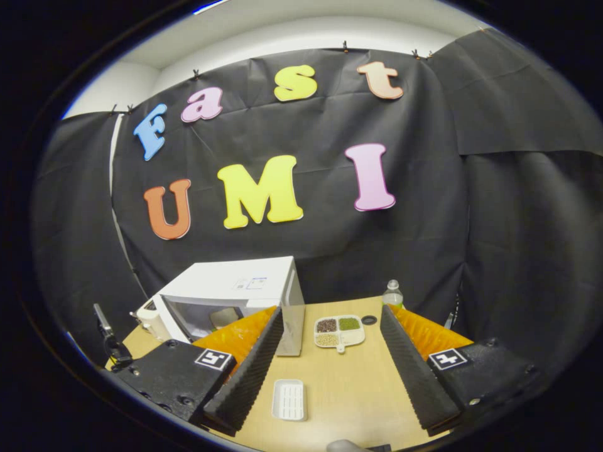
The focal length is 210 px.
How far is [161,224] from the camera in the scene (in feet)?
2.703

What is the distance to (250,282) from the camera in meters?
0.535

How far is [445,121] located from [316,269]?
98.0cm

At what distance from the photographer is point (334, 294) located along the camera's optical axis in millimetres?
868

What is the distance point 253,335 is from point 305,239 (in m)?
0.739

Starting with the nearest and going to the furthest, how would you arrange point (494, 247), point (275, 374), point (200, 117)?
1. point (275, 374)
2. point (494, 247)
3. point (200, 117)

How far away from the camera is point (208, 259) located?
2.885 ft

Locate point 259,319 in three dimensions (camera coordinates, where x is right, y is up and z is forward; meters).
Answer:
(-0.030, -0.071, 0.122)

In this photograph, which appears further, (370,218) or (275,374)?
(370,218)

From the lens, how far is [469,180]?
64.6 cm

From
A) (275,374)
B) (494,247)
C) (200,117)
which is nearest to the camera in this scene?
(275,374)

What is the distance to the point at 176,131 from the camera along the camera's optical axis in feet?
2.485

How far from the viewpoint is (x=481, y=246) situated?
629mm

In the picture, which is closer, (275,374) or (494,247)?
(275,374)

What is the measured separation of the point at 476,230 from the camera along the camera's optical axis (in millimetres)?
657

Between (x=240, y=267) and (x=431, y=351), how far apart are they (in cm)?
66.2

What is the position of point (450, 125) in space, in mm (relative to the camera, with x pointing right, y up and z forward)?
(659, 537, 619)

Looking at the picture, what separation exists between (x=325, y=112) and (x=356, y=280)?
84.7 cm

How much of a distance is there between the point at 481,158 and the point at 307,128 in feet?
2.495

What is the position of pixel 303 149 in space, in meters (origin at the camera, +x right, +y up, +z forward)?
(-0.001, 0.360, 0.777)

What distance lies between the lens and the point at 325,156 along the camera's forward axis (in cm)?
77.0

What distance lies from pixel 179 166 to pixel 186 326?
0.767 metres
